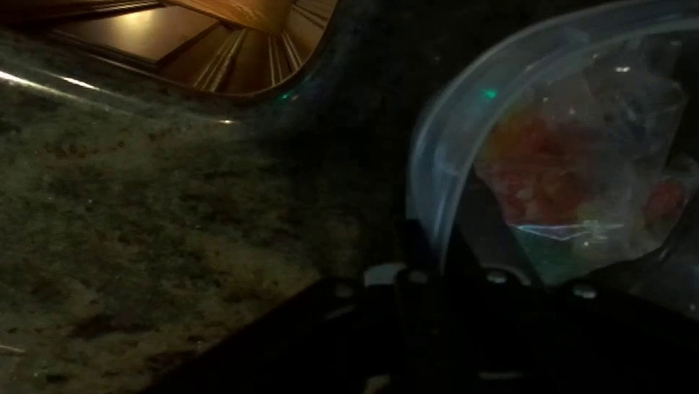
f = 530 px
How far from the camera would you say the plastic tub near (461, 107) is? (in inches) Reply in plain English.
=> The camera is separated from the plastic tub near (461, 107) by 6.3 inches.
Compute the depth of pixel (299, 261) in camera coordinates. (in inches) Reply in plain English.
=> In this image, the depth of pixel (299, 261) is roughly 10.4 inches.
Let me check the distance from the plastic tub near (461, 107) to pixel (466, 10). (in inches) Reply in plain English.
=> The straight-line distance between the plastic tub near (461, 107) and pixel (466, 10) is 3.6 inches.
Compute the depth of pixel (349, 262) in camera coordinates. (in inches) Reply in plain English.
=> Relative to the camera, pixel (349, 262) sits at a depth of 10.6 inches.
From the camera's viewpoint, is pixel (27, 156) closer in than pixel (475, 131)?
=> no
